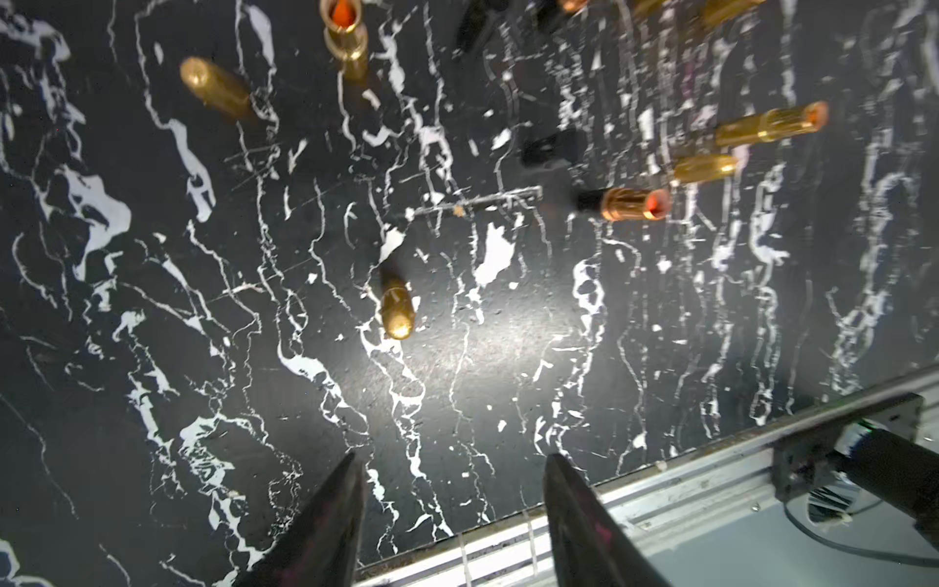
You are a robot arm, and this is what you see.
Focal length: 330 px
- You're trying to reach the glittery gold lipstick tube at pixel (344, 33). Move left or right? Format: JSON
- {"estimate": "left"}
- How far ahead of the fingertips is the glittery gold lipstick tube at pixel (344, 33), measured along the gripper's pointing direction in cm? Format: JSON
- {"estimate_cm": 11.1}
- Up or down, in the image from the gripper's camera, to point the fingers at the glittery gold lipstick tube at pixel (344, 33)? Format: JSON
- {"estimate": "up"}
